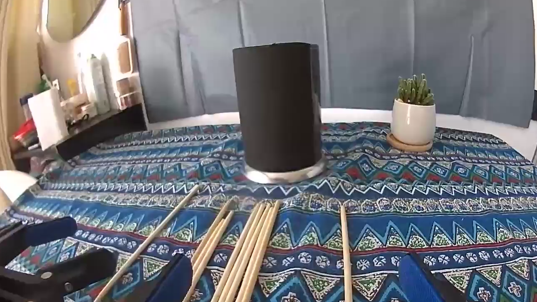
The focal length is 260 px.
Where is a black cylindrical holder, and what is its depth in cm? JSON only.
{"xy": [278, 87], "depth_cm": 26.7}
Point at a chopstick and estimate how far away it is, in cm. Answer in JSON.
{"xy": [158, 230], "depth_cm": 23.7}
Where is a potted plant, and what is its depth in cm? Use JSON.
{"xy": [414, 110], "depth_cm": 35.3}
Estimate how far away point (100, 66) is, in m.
0.641
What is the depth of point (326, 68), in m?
0.562
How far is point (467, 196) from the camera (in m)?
0.254
